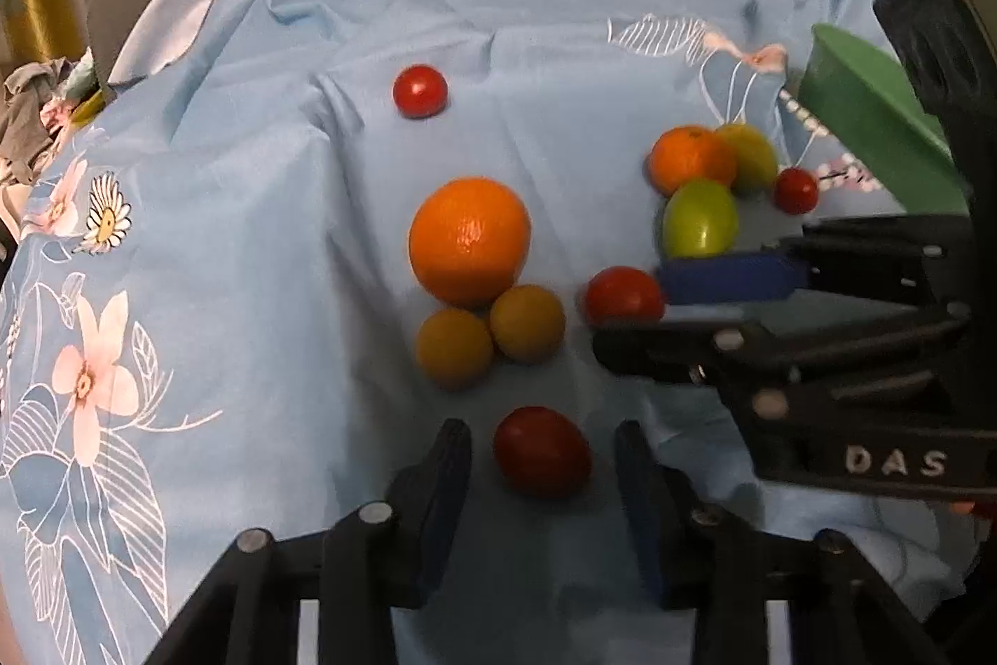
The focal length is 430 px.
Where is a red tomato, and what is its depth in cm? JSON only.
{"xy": [541, 453], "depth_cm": 11.5}
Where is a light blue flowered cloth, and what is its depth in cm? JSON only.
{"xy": [215, 307], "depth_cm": 14.4}
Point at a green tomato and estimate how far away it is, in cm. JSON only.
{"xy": [701, 215], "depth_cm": 15.9}
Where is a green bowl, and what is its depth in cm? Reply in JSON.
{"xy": [853, 85], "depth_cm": 17.7}
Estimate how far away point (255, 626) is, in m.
0.040
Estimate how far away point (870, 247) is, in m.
0.109
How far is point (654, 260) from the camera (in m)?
0.181
